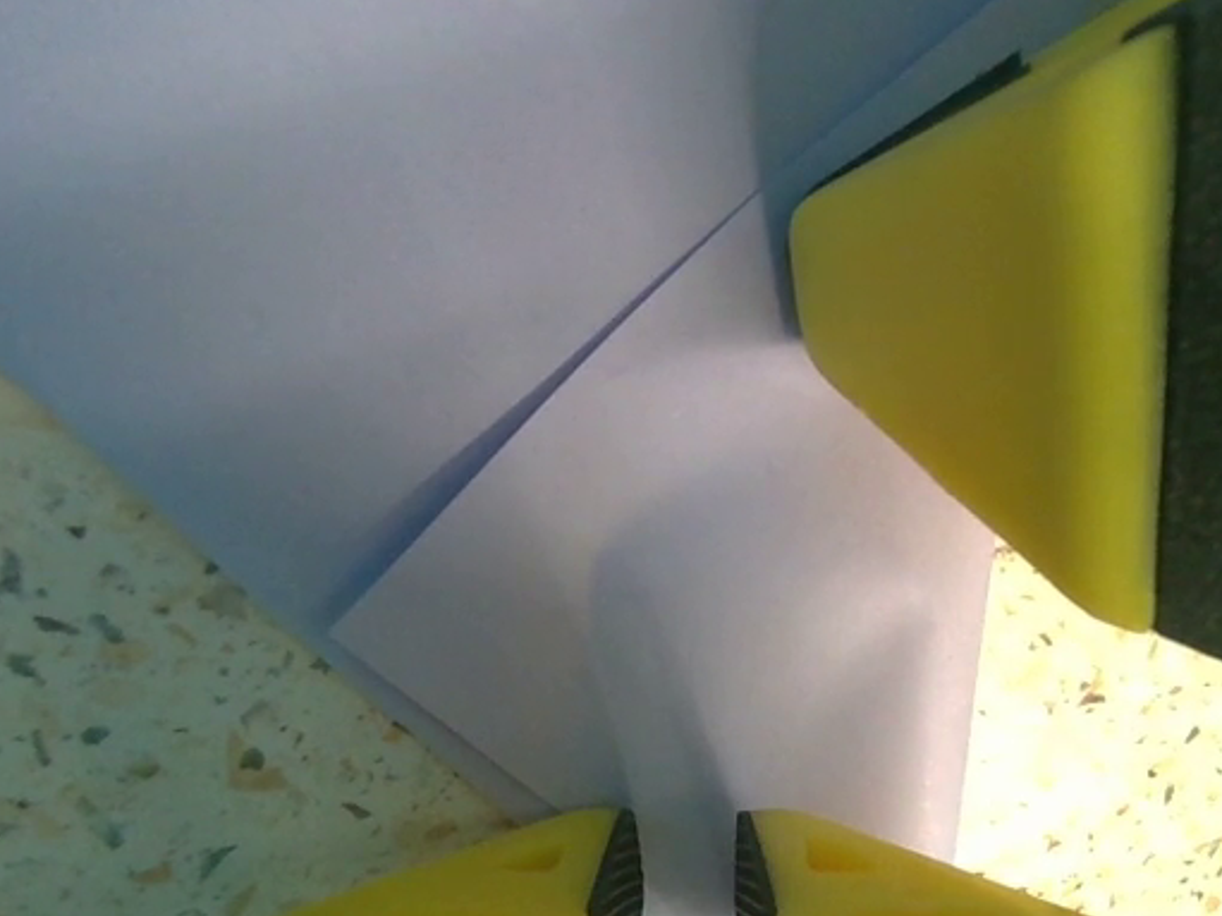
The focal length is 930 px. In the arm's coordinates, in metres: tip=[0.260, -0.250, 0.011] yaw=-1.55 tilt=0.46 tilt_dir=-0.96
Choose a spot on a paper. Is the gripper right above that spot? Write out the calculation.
Paper: pixel (694, 608)
Going straight down, the gripper lands at: (673, 842)
Error right in the image ≈ 0.002 m
Error up in the image ≈ 0.026 m
Image right, in the arm's axes = (cos(yaw), sin(yaw)) = (cos(-1.55), sin(-1.55)) = (0.021, -1.000)
Image up, in the arm's axes = (-sin(yaw), cos(yaw)) = (1.000, 0.021)
Move = error right × image right + error up × image up = 0.002 × (0.021, -1.000) + 0.026 × (1.000, 0.021) = (0.026, -0.001) m
Target = tip + move = (0.260, -0.250) + (0.026, -0.001) = (0.286, -0.251) m
Distance to move = √(0.026² + (-0.001)²) = 0.026 m
Lined up (within 0.02 m)? 0.026 ≥ 0.02, so no
